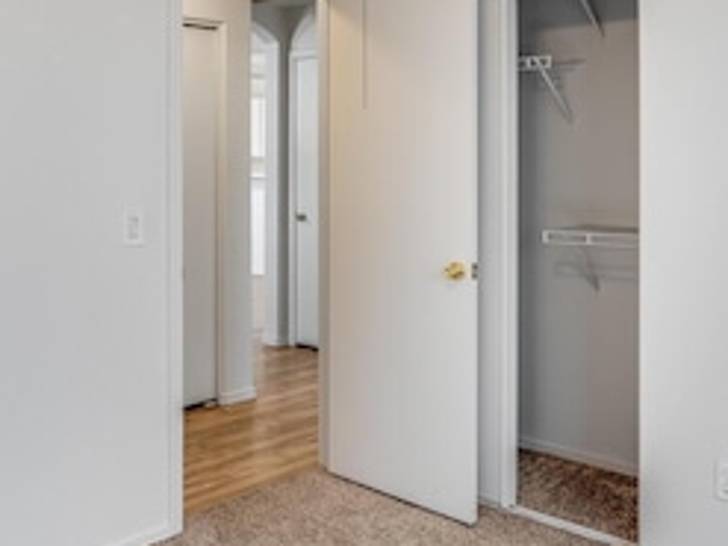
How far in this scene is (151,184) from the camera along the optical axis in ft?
9.55

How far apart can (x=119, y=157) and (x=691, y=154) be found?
6.03ft

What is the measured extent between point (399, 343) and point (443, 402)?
292 millimetres

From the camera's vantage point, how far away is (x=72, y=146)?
271 cm

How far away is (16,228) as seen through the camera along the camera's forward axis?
2615mm

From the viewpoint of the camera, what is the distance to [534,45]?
376 cm

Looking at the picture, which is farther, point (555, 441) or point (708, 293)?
point (555, 441)

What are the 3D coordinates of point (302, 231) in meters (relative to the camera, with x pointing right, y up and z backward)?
(-0.41, 0.30, -5.83)

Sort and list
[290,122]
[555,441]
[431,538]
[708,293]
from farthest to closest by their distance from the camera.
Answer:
[290,122], [555,441], [431,538], [708,293]

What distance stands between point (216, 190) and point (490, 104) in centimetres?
188

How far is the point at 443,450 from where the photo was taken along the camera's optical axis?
10.5 ft

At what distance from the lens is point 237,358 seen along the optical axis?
4.70 metres

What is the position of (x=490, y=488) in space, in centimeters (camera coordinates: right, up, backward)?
(49, -80, -335)

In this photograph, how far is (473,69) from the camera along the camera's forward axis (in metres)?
2.97

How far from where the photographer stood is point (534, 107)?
382 cm

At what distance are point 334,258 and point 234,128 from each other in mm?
1272

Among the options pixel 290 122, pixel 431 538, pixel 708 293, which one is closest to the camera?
pixel 708 293

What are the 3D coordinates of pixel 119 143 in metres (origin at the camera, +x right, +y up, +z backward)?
(-0.80, 0.44, -2.82)

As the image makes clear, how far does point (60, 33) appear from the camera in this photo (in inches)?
104

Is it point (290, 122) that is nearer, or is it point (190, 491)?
point (190, 491)

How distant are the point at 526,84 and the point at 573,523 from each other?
1.88m

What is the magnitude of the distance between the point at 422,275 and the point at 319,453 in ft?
3.48

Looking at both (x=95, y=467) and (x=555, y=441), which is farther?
(x=555, y=441)
